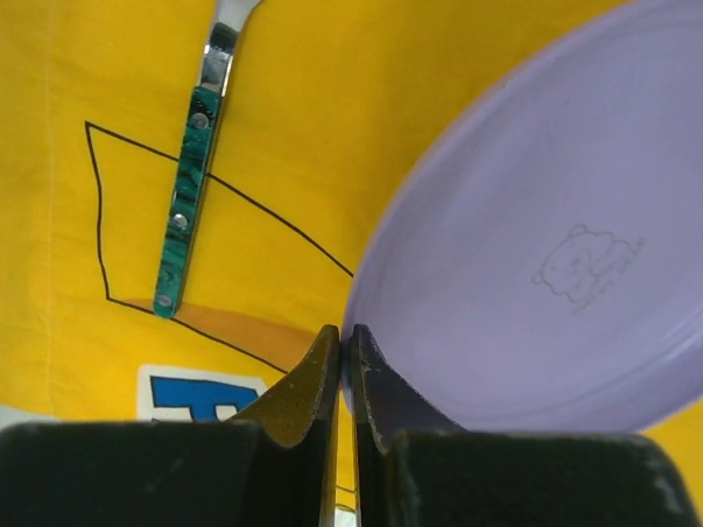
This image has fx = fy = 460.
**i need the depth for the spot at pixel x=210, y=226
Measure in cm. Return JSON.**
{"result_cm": 21.2}

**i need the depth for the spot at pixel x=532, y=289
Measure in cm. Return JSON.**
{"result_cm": 18.8}

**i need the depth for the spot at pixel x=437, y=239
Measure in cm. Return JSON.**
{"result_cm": 15.7}

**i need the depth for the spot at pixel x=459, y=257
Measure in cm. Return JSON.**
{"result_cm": 16.7}

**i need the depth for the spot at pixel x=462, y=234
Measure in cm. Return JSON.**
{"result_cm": 16.1}

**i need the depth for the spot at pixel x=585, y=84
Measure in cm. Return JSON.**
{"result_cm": 14.0}

